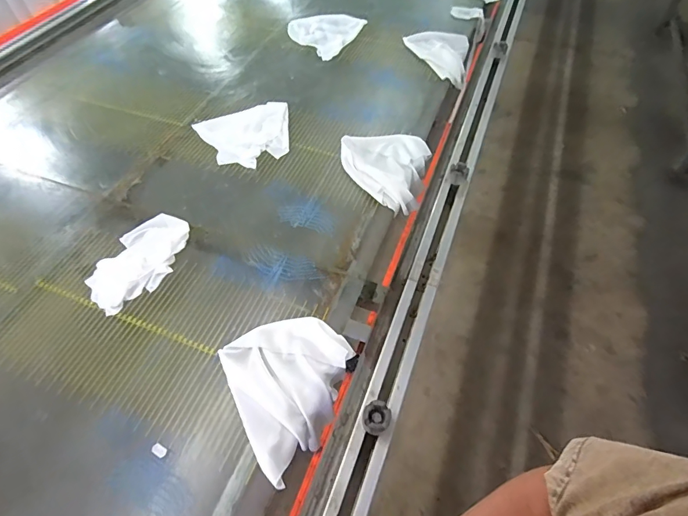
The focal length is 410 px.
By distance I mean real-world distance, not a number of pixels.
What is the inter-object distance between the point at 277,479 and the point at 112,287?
0.428 metres

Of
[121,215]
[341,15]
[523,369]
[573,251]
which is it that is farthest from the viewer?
[573,251]

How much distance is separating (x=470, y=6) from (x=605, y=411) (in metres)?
1.362

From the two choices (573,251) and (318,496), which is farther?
(573,251)

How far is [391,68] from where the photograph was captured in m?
1.102

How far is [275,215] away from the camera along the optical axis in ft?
2.645

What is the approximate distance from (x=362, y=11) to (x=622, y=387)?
4.946 ft

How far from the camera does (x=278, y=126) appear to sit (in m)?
0.955

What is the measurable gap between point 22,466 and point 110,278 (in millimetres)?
296

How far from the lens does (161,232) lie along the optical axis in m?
0.772

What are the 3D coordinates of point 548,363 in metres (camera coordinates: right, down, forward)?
(0.704, 0.363, 1.410)

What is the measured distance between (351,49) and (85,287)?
2.991 feet

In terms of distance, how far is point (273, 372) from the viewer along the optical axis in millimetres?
617

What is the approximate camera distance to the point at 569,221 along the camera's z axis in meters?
1.759

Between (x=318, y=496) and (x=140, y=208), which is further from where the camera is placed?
(x=140, y=208)

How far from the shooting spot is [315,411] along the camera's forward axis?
59.5cm

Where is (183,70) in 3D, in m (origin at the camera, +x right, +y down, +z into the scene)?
(-0.439, -0.512, 1.123)

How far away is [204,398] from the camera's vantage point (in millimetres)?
603

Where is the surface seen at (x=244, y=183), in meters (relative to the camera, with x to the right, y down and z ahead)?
(-0.206, -0.154, 0.855)

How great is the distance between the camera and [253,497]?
53.2 cm

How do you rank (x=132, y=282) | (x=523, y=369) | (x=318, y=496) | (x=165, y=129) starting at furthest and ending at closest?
(x=523, y=369), (x=165, y=129), (x=132, y=282), (x=318, y=496)

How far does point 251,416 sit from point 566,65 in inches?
106.05

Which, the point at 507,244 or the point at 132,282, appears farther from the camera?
the point at 507,244
